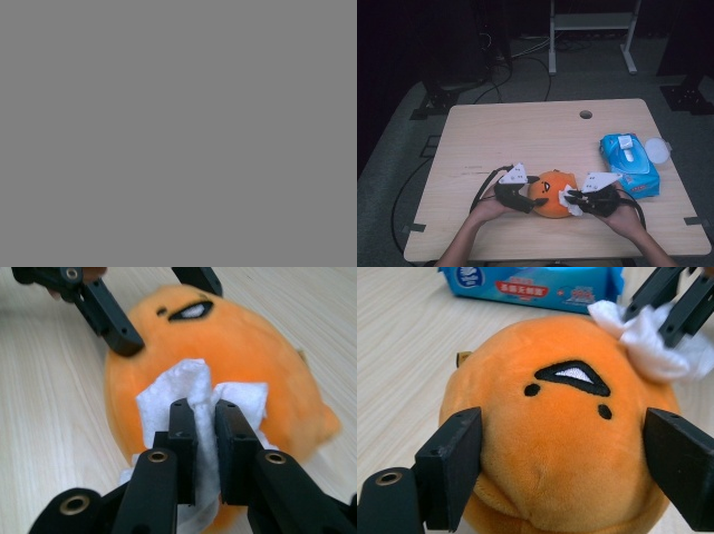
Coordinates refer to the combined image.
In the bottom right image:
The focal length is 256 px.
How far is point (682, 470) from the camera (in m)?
0.074
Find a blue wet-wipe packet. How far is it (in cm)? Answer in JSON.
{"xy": [538, 281], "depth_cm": 27.5}
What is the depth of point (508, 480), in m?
0.081
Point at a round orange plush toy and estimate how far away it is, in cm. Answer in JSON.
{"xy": [555, 437], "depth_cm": 8.2}
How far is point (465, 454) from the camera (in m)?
0.076
